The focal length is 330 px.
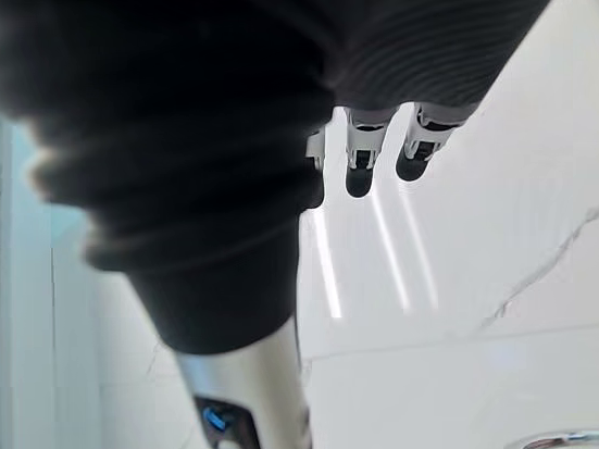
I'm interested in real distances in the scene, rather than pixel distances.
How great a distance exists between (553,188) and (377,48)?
1.970 ft

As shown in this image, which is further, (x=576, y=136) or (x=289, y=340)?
(x=576, y=136)

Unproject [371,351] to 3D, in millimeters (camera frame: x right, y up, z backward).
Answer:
(141, -250, -637)

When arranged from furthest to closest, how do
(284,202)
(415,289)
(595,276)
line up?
1. (415,289)
2. (595,276)
3. (284,202)

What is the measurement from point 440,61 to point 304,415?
83 mm

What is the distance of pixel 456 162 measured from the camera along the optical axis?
612 mm

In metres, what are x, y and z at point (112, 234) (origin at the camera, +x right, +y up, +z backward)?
(-0.034, -0.002, -0.058)

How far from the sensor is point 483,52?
6.6 cm

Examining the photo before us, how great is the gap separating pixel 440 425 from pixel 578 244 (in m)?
0.36

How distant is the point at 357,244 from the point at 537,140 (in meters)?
0.34

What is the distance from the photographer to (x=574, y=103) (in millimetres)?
535

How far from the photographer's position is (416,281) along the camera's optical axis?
0.61 m

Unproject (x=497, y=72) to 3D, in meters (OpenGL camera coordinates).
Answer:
(0.044, 0.034, -0.077)

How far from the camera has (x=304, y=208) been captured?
0.210 feet

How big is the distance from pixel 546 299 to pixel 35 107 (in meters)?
0.63

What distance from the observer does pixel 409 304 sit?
2.000 feet

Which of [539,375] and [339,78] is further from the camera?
[539,375]

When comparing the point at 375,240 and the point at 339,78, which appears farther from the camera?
the point at 375,240

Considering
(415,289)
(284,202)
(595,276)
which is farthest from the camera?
(415,289)

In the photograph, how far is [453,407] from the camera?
1.768 ft

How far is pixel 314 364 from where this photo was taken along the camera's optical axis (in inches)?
27.53

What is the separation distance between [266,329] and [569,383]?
607mm

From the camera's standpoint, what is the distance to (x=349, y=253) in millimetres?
699
